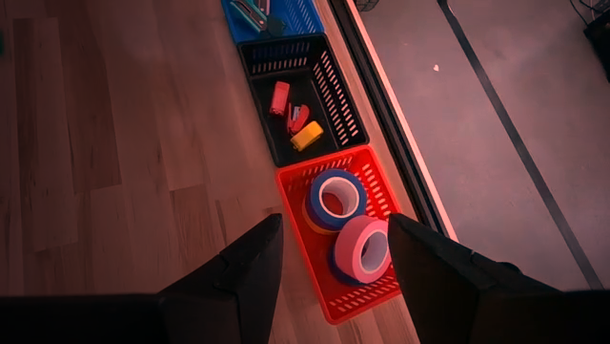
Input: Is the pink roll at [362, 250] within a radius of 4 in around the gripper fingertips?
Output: No.
